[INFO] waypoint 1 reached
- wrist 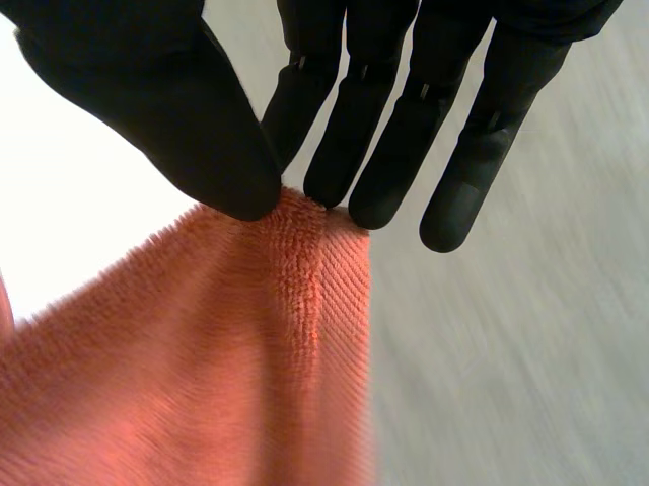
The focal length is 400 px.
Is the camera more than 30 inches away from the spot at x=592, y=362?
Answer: nope
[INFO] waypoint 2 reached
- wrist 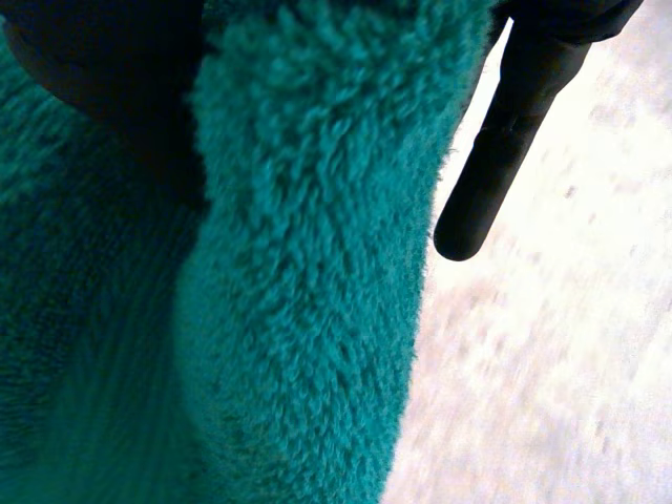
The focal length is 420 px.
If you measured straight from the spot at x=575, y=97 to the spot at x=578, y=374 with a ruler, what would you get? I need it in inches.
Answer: 18.8 inches
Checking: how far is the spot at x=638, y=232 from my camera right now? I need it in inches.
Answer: 25.1 inches
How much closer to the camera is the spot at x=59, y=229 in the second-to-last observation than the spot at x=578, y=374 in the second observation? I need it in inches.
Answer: 8.6 inches
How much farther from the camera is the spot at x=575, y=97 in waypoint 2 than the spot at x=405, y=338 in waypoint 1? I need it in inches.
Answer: 6.3 inches
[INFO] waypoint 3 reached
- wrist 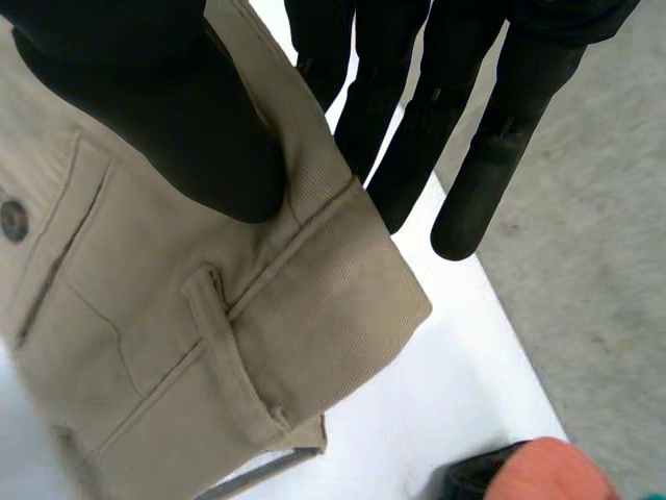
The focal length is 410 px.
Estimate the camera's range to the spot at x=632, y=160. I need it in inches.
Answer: 21.4 inches
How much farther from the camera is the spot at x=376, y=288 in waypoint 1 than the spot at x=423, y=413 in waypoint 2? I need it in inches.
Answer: 3.3 inches
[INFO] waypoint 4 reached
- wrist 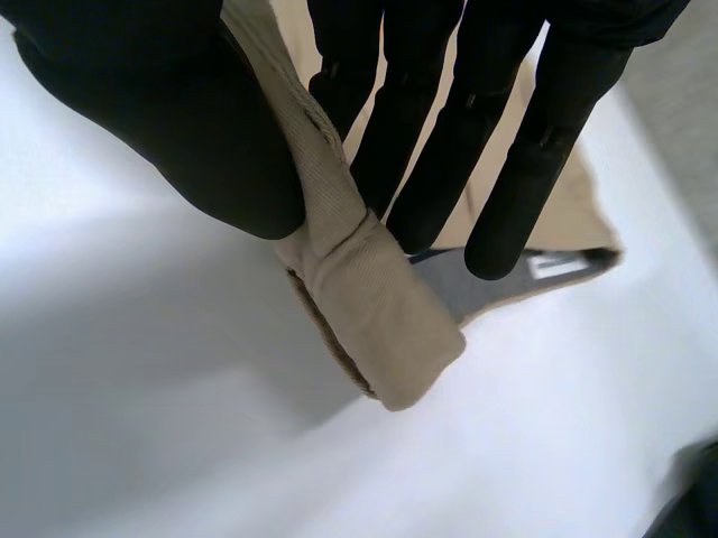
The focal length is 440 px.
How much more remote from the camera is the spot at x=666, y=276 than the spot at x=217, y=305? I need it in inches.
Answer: 10.1 inches
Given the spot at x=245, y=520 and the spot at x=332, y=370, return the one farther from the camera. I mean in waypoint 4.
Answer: the spot at x=332, y=370
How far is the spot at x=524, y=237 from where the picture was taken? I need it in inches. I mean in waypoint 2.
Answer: 23.7 inches
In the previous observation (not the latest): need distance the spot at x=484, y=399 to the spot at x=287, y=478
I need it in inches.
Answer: 12.4 inches
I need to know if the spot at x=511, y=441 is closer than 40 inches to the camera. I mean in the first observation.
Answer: yep
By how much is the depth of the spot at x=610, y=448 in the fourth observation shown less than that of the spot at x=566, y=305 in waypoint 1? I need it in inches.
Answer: 8.4 inches
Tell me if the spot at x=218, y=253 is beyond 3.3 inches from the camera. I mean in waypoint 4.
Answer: yep
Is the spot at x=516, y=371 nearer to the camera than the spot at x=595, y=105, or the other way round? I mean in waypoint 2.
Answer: the spot at x=516, y=371
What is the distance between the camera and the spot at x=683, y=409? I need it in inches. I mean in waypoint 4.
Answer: 14.3 inches
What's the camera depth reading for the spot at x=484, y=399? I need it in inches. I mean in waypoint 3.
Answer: 20.2 inches
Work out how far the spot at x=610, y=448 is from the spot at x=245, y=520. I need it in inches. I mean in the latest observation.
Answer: 9.9 inches
